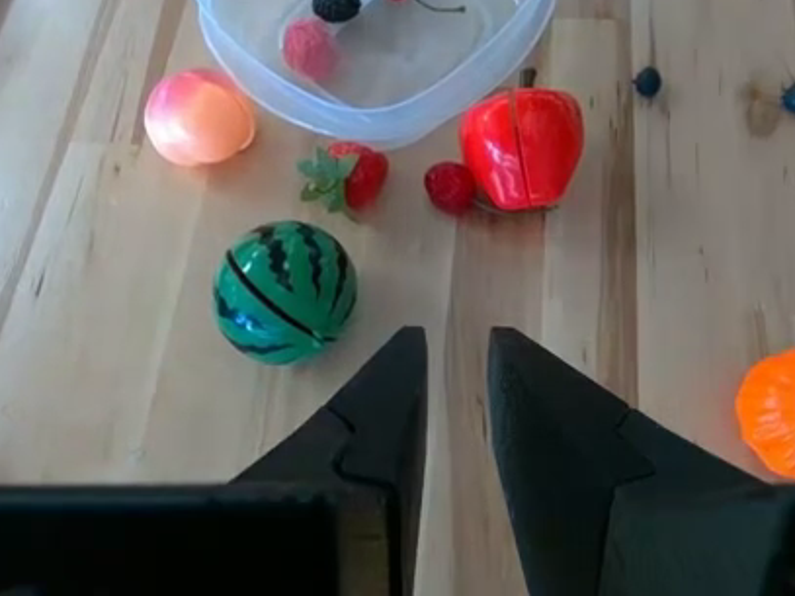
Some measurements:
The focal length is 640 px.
[request] From what you can see on screen, is the strawberry at (350, 176) up or down from the striped green ball at (286, 292)? Answer in JSON.
[reply] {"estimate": "up"}
[request] To end up at the peach-coloured ball at (198, 116), should the strawberry at (350, 176) be nudged left or right? Answer in JSON.
[reply] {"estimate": "left"}
[request] The peach-coloured ball at (198, 116) is the target. Which way does the dark berry have to move in the image to reach it, right or left? Answer in JSON.
[reply] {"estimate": "left"}
